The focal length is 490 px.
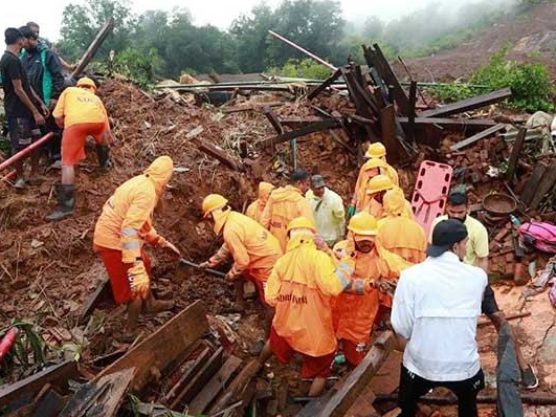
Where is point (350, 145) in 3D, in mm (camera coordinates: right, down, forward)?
(1317, -1152, 8891)

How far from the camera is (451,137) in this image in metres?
8.44

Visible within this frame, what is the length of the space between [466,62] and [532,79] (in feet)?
60.6

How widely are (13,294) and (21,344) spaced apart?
1.82 m

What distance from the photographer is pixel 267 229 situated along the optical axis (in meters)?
5.72

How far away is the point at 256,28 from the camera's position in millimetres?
36758

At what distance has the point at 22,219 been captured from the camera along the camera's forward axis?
594cm

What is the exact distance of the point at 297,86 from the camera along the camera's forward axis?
10.8 m

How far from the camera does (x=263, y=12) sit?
38.8 metres

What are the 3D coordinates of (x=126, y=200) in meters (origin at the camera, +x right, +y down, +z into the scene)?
(-1.47, -0.08, 4.82)

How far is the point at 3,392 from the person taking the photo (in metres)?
3.06

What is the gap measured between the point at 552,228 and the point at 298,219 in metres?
3.80

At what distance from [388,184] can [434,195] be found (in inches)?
88.6

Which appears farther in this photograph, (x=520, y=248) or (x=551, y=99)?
(x=551, y=99)

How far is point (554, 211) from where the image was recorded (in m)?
6.91

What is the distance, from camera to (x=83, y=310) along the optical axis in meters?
5.16

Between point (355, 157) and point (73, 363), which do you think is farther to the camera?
point (355, 157)

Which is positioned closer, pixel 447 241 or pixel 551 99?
pixel 447 241

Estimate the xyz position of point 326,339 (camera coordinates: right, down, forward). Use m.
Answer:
(0.43, 1.16, 4.35)

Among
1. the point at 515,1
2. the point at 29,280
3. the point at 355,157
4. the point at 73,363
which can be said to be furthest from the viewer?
the point at 515,1

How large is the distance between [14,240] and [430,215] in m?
5.38

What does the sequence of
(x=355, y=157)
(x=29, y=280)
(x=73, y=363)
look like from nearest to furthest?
(x=73, y=363)
(x=29, y=280)
(x=355, y=157)

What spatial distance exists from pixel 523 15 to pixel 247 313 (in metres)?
38.1
